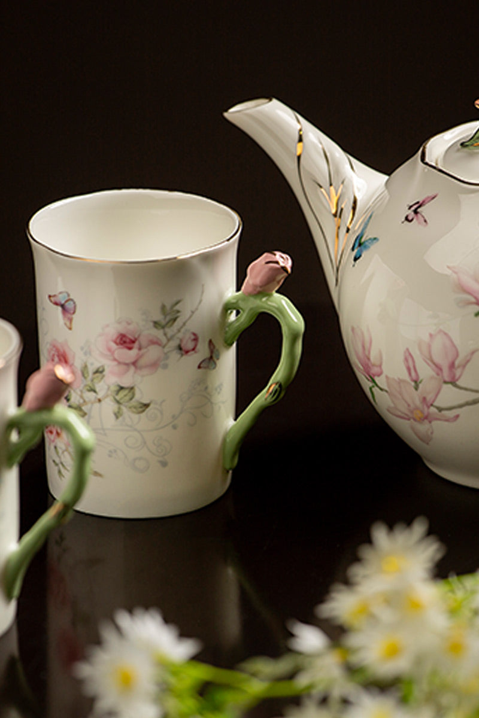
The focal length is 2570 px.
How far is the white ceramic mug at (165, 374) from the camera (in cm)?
98.5
